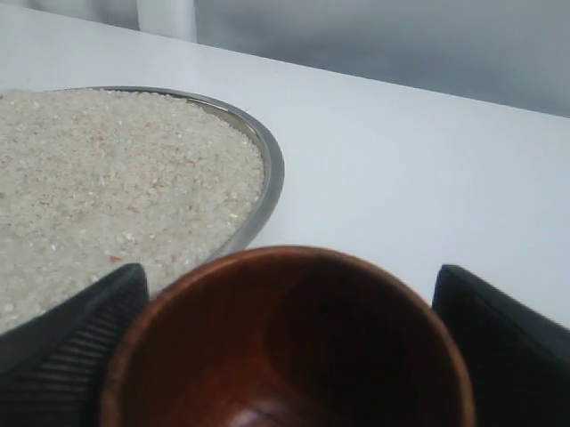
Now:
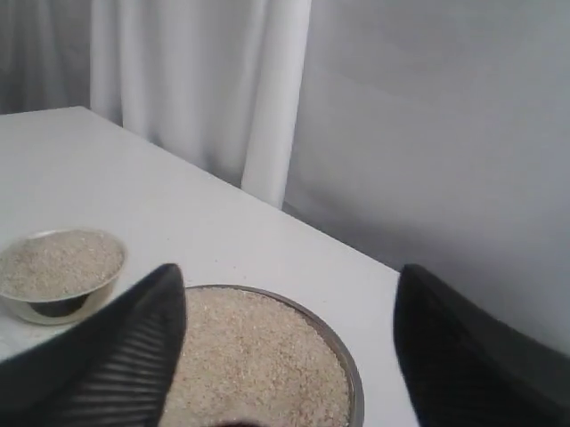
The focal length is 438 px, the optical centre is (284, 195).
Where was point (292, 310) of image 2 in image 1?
[183, 100]
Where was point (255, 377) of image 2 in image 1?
[122, 181]
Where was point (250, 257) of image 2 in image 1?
[143, 83]
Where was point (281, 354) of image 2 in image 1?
[164, 149]
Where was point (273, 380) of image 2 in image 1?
[154, 183]
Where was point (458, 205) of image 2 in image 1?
out of view
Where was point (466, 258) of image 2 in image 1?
[427, 30]
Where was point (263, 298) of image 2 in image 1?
[138, 94]
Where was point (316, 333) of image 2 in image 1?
[219, 119]
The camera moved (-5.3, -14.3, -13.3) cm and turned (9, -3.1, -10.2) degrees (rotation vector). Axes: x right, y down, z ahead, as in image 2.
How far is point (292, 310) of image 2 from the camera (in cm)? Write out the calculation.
Match in image 1: (183, 100)
Lens distortion: small
Without the rotation = (183, 100) rotated by (-9, 3.1, 10.2) degrees = (221, 157)
Parallax in y = 157 − 310 = -153 px
Pixels from centre = 157 − 195 = -38 px
Depth = (focal length × move down − pixels from centre × move ahead) / parallax = (438 × (-14.3) − (-38) × (-13.3)) / (-153) = (-6263.4 − 505.4) / (-153) = -6768.8 / (-153) = 44.2 cm
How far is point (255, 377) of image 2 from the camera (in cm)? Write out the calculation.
Match in image 1: (122, 181)
Lens distortion: small
Without the rotation = (122, 181) rotated by (-9, 3.1, 10.2) degrees = (147, 223)
Parallax in y = 223 − 377 = -154 px
Pixels from centre = 223 − 195 = 28 px
Depth = (focal length × move down − pixels from centre × move ahead) / parallax = (438 × (-14.3) − 28 × (-13.3)) / (-154) = (-6263.4 − (-372.4)) / (-154) = -5891 / (-154) = 38.3 cm
